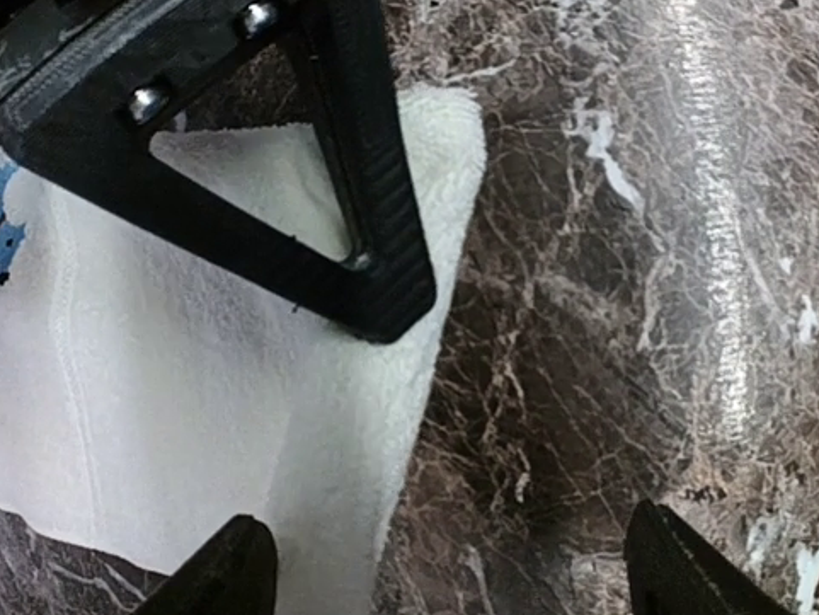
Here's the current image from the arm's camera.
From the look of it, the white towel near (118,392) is one hundred forty-nine millimetres from the camera.
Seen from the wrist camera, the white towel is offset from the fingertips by ninety-six millimetres to the left.
